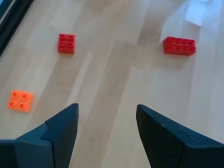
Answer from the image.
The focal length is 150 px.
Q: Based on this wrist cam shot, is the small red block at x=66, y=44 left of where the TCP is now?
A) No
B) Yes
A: B
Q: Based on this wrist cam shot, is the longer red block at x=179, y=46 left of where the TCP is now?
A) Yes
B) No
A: B
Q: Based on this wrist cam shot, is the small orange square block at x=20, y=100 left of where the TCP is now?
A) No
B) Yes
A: B
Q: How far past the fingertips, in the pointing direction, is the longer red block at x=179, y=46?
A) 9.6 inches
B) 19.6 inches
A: A
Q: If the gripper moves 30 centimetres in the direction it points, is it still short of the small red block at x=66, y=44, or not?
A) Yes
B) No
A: B
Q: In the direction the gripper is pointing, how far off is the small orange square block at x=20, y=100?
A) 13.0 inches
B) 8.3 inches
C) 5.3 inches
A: C
